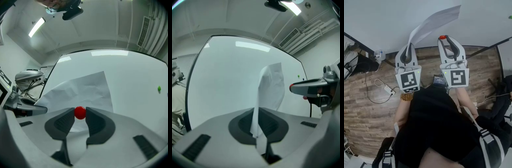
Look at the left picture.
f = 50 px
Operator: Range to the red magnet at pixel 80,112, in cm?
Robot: Roughly 10.0cm.
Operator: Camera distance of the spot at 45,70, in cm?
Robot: Roughly 215.0cm.
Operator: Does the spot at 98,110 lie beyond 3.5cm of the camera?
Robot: Yes.
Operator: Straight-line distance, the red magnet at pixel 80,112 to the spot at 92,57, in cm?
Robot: Roughly 35.7cm.
